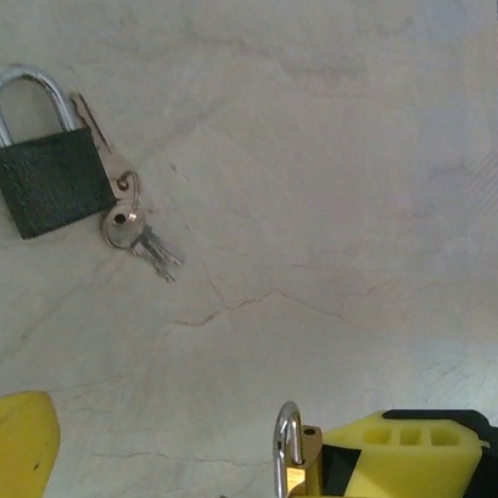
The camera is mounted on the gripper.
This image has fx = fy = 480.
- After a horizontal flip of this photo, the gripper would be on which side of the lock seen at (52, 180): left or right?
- Left.
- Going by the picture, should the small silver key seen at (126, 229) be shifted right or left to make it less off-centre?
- Right.
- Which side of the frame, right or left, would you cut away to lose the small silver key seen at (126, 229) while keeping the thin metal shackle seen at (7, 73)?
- Right.
